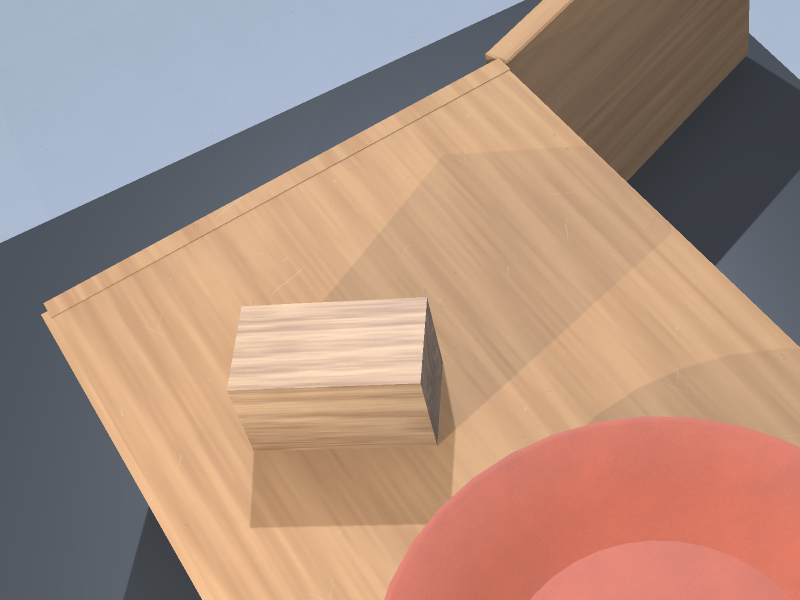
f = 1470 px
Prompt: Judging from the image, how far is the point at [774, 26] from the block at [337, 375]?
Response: around 1749 millimetres

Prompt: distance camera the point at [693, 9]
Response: around 858 millimetres

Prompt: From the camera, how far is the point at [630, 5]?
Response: around 799 millimetres

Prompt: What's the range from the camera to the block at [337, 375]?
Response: around 570 millimetres

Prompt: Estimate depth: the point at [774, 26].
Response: around 2164 millimetres

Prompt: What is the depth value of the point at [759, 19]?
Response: around 2178 millimetres

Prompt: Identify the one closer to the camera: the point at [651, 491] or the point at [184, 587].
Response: the point at [651, 491]

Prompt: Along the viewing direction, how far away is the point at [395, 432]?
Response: around 589 millimetres

